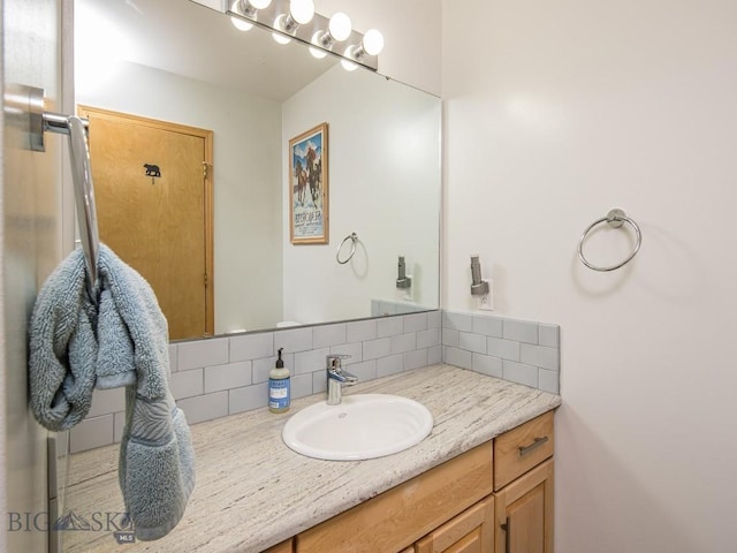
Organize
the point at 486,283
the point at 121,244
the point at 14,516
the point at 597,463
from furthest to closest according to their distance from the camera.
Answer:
the point at 486,283 > the point at 597,463 > the point at 121,244 > the point at 14,516

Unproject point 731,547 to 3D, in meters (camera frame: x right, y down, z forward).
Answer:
(0.93, 0.69, 0.94)

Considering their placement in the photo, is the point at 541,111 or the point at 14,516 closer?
the point at 14,516

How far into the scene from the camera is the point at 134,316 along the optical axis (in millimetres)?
370

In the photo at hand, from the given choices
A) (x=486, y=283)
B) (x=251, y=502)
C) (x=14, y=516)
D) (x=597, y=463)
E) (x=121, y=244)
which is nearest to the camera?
(x=14, y=516)

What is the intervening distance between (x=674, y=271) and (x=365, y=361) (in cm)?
99

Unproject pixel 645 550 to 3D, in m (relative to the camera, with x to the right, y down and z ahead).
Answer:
(0.81, 0.80, 1.07)

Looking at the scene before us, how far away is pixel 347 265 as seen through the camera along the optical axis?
1433mm

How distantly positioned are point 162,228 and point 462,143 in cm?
117

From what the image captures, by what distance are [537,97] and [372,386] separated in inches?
46.3

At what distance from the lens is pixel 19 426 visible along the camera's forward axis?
10.7 inches

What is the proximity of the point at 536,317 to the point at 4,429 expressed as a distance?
53.8 inches

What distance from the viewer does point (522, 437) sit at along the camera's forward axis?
3.68 ft

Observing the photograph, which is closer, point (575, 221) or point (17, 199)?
point (17, 199)

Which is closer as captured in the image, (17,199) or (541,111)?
(17,199)

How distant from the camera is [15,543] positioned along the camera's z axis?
265 millimetres

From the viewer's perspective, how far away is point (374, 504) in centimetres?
77

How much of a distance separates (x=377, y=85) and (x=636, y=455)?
153cm

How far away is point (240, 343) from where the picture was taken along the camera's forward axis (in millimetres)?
1086

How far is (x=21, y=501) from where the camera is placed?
0.29 m

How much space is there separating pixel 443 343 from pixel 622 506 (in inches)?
30.9

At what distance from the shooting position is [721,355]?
94cm

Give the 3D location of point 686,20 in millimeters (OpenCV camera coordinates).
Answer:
(845, -680, 973)
